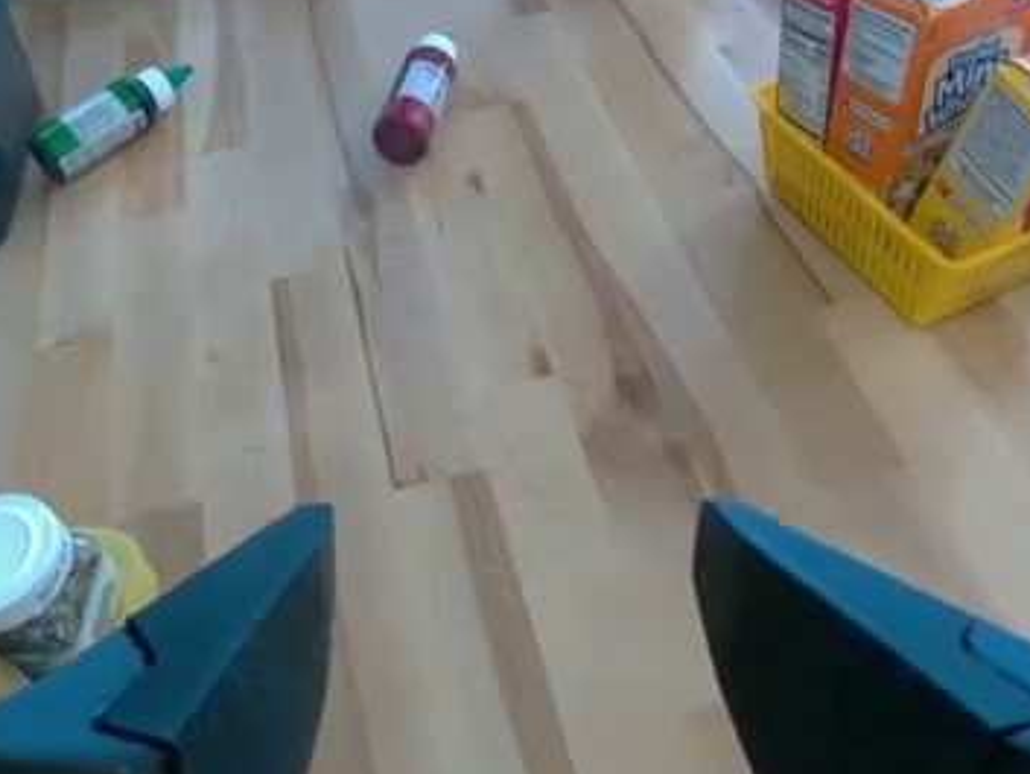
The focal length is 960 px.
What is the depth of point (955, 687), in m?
0.064
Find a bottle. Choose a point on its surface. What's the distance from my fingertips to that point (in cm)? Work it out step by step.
Where the fingertips would meet: at (537, 550), depth: about 10.9 cm
Bottle: at (106, 121), depth: about 60.0 cm
Forward = object depth - fingertip depth = 60.0 - 10.9 = 49.1 cm
Right of the fingertips: about -22.5 cm
Down from the fingertips: about -18.7 cm
Total distance = sqrt(forward^2 + right^2 + down^2) = sqrt(49.1^2 + (-22.5)^2 + (-18.7)^2) = 57.2 cm
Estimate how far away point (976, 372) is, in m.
0.433
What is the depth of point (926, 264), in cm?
42.1
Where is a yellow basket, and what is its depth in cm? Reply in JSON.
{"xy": [935, 284], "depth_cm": 42.3}
